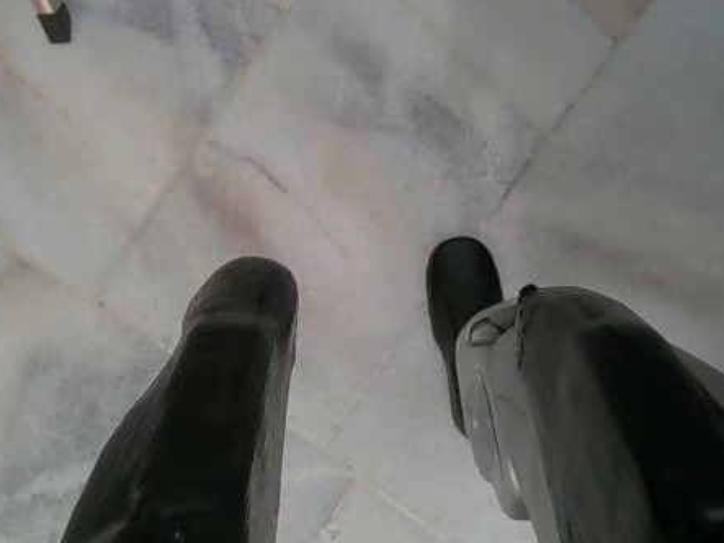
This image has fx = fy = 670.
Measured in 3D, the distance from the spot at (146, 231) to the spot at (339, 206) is 19.6 cm.
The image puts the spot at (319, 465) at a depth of 66.7 cm.
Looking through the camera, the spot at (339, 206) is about 65.2 cm away.
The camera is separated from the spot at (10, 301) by 66.9 cm.
